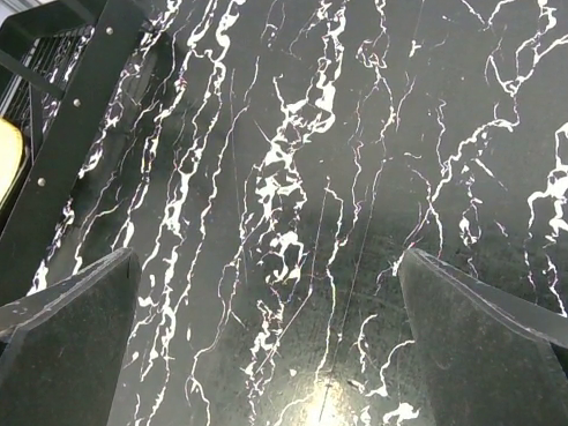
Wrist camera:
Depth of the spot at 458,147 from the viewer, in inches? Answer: About 13.3 in.
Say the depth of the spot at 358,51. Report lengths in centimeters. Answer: About 40.7 cm.
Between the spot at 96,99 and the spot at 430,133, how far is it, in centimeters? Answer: About 36.6 cm.
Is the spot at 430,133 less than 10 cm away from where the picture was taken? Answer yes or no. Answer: No.
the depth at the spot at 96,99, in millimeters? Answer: About 503 mm.
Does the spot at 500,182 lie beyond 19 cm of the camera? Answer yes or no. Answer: Yes.
